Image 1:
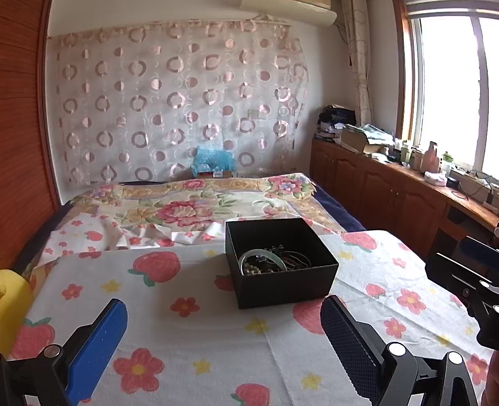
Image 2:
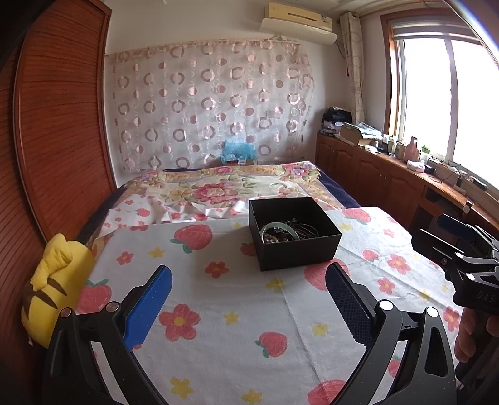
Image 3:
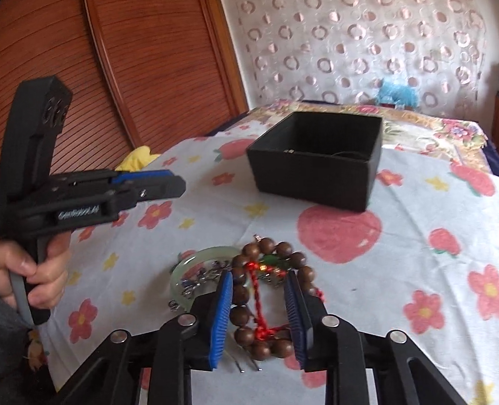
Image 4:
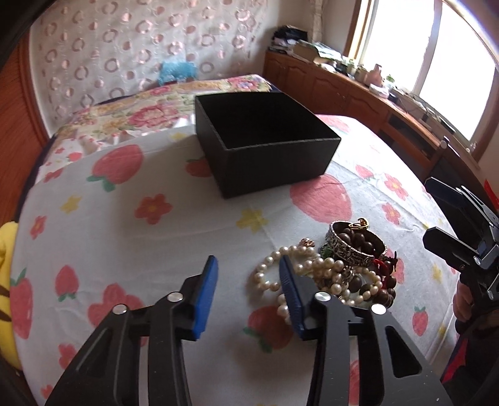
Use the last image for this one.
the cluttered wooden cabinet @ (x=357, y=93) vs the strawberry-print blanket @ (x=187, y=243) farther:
The cluttered wooden cabinet.
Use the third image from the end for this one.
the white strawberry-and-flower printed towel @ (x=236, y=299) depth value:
0.8 ft.
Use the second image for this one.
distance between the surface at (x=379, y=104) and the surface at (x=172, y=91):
7.2 ft.
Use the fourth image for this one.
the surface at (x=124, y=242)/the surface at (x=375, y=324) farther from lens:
The surface at (x=124, y=242).
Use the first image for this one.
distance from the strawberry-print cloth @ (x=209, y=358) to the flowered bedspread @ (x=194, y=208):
3.3 ft.
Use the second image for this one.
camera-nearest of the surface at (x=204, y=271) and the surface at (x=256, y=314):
The surface at (x=256, y=314).
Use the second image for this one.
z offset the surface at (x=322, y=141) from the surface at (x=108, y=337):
6.6 ft.
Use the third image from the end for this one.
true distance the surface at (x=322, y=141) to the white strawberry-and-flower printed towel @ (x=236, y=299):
7.4 ft.
